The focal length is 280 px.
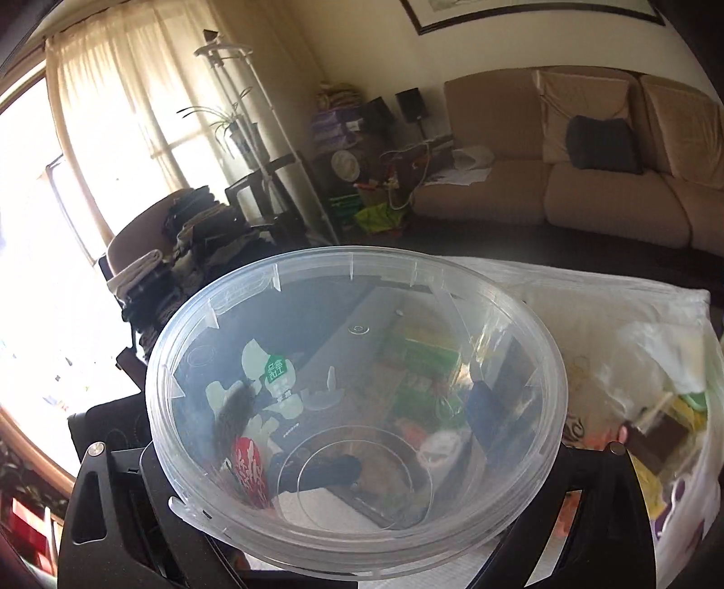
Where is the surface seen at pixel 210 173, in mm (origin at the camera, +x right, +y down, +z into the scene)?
(-817, -713, 1298)

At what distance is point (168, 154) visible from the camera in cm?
112.1

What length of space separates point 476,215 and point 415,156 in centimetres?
43.8

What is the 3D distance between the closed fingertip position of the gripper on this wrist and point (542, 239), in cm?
100.6

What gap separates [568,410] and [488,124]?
1.41m

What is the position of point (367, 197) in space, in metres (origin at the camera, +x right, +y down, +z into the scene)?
(0.063, -0.569, 1.464)

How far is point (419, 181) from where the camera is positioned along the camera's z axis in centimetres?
118.5

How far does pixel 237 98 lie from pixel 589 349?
5.236ft

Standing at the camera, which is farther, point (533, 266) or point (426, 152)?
point (426, 152)

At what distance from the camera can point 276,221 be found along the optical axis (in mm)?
990

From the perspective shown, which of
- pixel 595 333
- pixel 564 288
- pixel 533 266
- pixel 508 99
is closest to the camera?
pixel 595 333

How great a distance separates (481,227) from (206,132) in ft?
4.84

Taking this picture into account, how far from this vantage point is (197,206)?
100.5 centimetres

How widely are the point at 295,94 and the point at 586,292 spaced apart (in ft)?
6.24

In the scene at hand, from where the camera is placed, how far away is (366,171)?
64.83 inches

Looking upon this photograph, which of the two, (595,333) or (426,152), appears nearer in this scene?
(595,333)

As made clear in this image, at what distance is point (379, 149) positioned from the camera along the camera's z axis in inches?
65.10

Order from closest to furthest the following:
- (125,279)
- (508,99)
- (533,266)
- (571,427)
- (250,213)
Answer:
(571,427)
(533,266)
(125,279)
(508,99)
(250,213)

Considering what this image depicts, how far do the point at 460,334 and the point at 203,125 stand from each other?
168.3 cm

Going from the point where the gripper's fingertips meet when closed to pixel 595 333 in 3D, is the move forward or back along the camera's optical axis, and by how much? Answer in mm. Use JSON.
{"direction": "forward", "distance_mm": 207}

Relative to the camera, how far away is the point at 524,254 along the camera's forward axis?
913mm

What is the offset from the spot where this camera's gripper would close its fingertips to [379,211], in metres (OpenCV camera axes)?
(0.122, -0.501, 1.269)

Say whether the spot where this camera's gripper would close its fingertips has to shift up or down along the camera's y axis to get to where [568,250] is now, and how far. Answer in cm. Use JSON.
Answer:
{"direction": "up", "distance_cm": 21.5}

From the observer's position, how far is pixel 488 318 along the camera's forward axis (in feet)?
0.32

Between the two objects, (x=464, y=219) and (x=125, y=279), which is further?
(x=464, y=219)

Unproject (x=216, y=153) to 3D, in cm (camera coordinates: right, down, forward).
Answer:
(-76.9, -81.4, 125.3)

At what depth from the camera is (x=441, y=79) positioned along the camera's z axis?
3.971 feet
